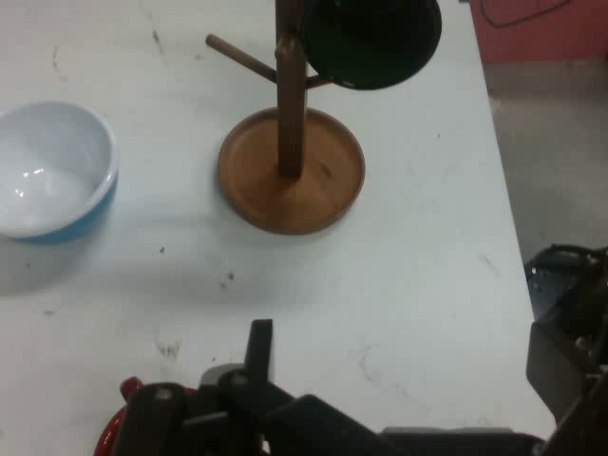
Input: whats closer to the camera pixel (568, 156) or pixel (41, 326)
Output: pixel (41, 326)
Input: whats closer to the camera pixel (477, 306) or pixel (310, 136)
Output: pixel (477, 306)
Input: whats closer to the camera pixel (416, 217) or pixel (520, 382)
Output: pixel (520, 382)
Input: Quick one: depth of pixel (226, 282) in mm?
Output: approximately 538 mm
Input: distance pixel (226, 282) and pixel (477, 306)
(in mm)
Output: approximately 233 mm
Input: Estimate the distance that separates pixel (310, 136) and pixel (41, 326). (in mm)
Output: approximately 317 mm
